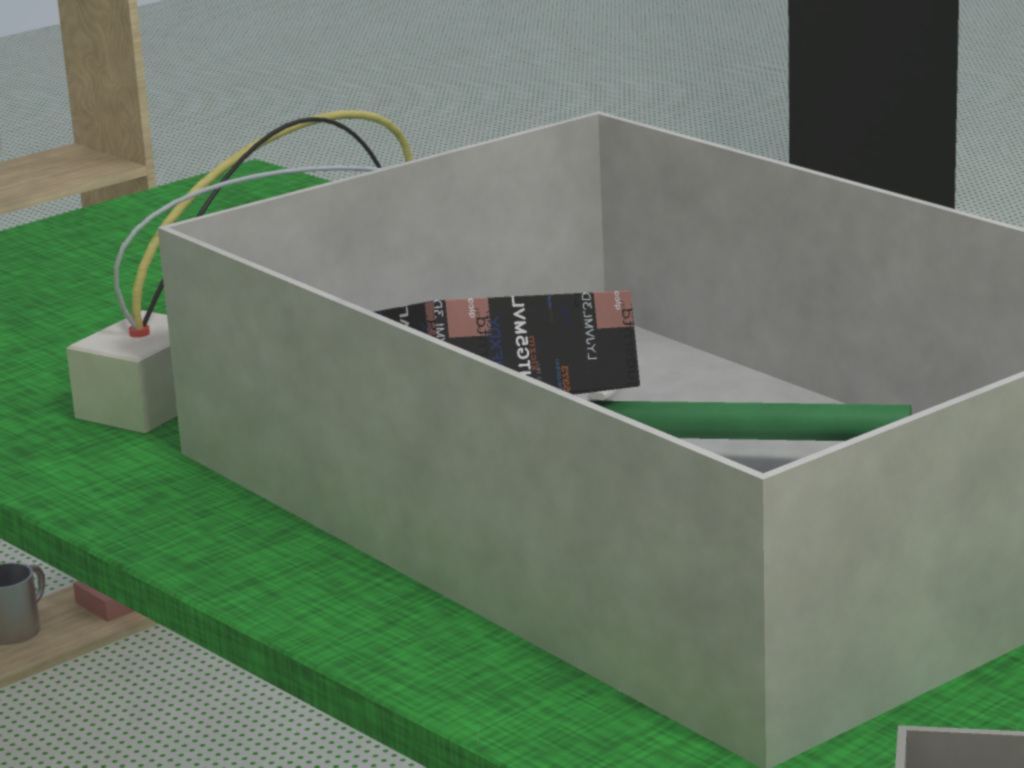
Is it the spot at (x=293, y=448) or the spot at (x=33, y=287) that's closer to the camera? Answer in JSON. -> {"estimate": "spot at (x=293, y=448)"}
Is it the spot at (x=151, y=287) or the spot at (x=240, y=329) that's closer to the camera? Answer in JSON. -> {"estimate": "spot at (x=240, y=329)"}
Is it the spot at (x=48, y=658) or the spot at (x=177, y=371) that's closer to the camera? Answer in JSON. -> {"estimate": "spot at (x=177, y=371)"}
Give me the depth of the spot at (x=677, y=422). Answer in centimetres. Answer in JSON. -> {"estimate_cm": 164}
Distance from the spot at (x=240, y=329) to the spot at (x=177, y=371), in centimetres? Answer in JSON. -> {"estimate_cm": 11}
